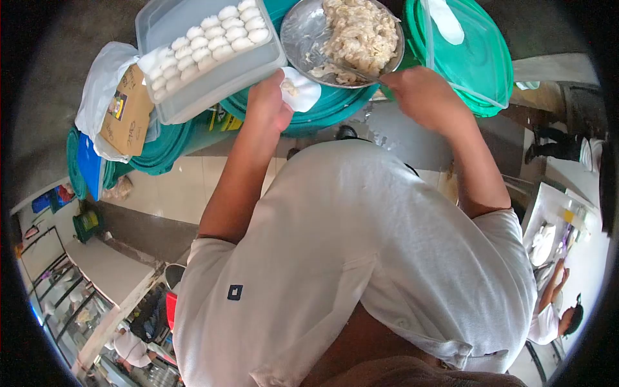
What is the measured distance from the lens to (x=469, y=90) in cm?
35.9

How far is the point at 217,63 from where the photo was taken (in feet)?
0.959

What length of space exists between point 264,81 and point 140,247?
9.126 feet

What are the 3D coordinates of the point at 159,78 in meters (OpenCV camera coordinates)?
(-0.333, -0.235, 0.284)

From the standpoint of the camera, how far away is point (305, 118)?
42.0 centimetres

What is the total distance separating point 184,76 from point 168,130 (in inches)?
8.48

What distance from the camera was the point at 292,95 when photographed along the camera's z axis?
33.9 cm

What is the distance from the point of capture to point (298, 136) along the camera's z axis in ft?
1.452

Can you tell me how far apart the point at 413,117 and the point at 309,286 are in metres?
0.239

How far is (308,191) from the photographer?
0.243 metres

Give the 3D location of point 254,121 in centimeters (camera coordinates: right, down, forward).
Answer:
(-8.6, -9.6, 27.3)

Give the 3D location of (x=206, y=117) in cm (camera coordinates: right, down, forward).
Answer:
(-31.8, -20.8, 50.4)

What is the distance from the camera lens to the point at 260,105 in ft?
0.885

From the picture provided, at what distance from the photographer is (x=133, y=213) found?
1642mm

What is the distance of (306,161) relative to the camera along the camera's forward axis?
29.6 cm
